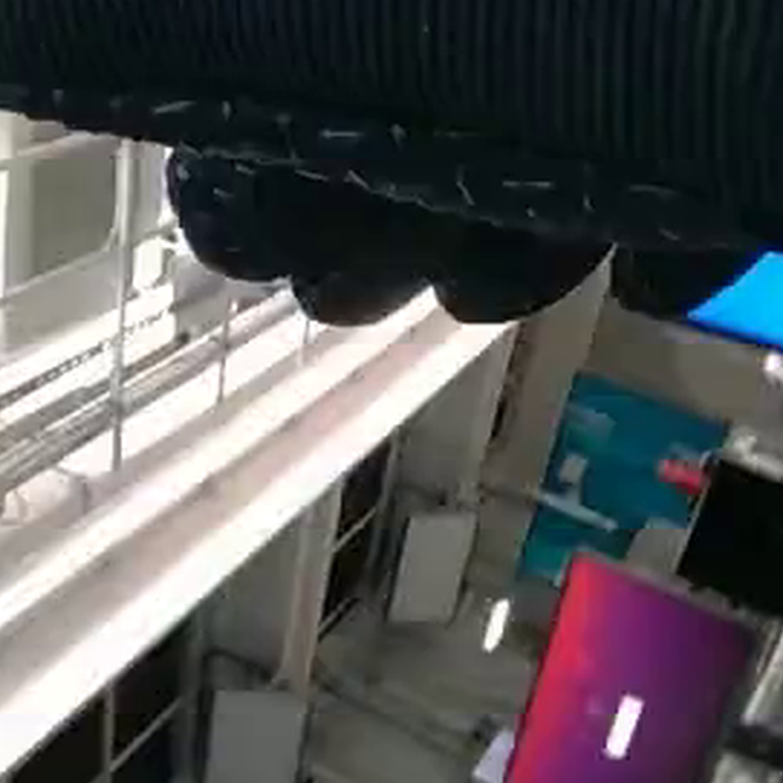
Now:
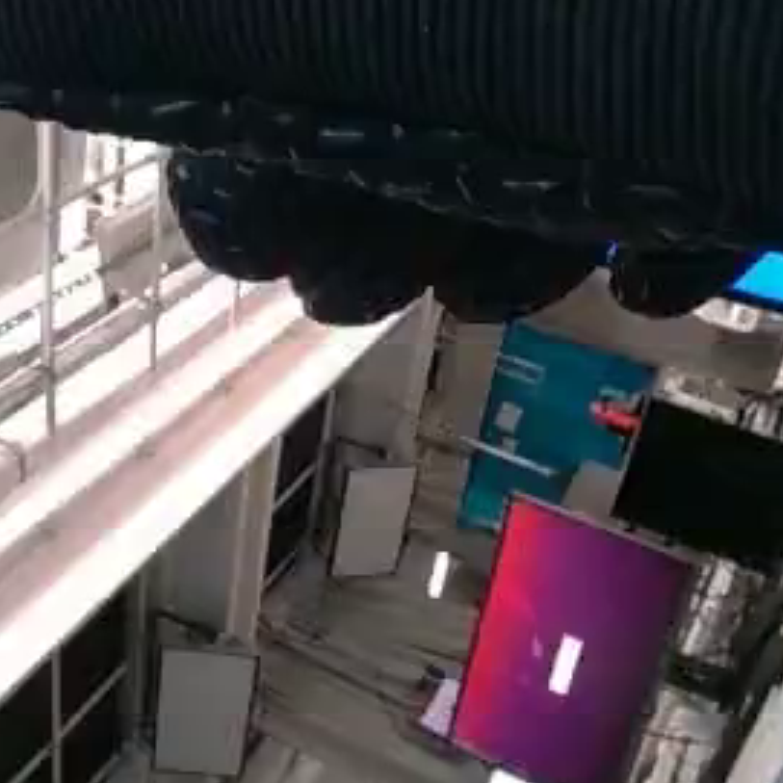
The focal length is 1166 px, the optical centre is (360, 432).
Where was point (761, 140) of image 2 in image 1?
on the gripper
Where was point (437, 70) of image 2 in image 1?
on the gripper
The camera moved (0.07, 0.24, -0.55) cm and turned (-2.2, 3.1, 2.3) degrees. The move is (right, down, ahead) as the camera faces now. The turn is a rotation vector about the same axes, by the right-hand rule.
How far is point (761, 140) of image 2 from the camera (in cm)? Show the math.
Match in image 1: it moves with the camera, so can't triangulate
Depth by eye ≈ 6.0 cm
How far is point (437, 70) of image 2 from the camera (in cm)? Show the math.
Match in image 1: it moves with the camera, so can't triangulate
Depth by eye ≈ 6.5 cm
